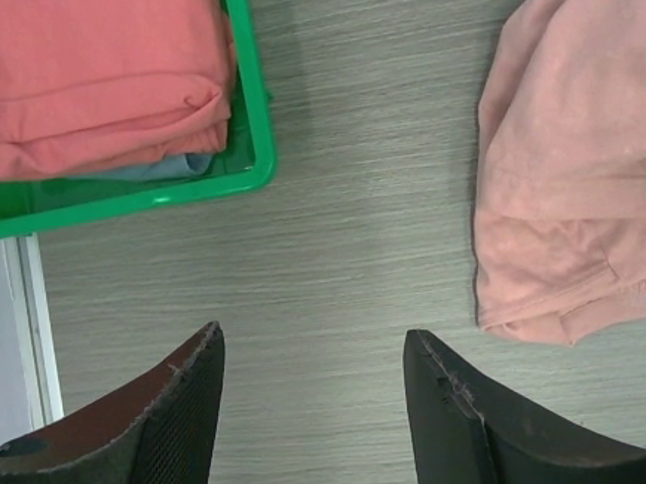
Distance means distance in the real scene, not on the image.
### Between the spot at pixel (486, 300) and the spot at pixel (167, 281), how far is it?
22.3 centimetres

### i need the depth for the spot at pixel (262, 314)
41.0 centimetres

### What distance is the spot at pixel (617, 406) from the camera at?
37.5 centimetres

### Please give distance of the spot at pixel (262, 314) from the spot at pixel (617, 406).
24.6 centimetres

